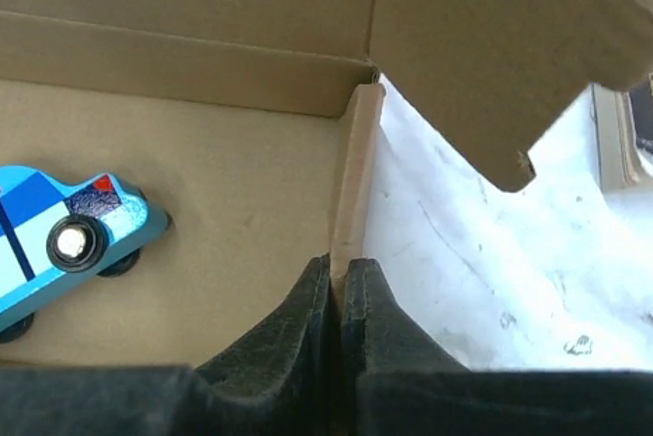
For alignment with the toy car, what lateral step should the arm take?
9.1 centimeters left

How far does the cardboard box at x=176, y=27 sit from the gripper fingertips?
7.5 centimeters

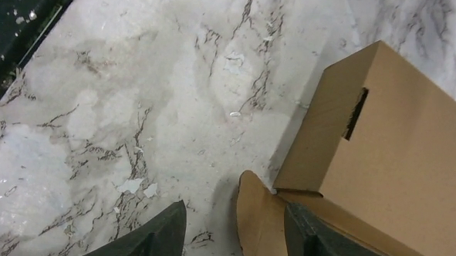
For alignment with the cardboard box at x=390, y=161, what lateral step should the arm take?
8.2 centimeters right

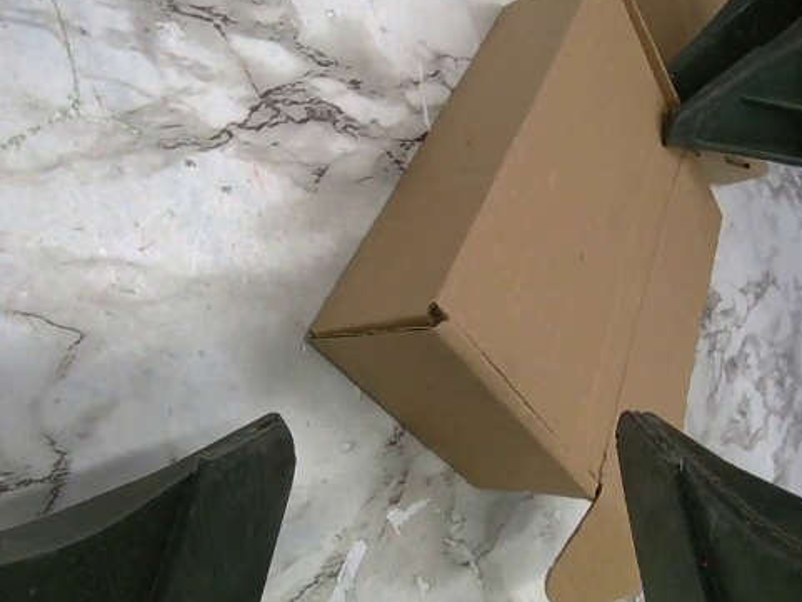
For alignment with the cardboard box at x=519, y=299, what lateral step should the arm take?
1.7 centimeters right

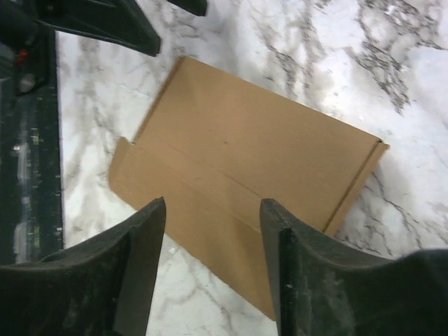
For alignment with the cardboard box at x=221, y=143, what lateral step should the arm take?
0.5 centimeters right

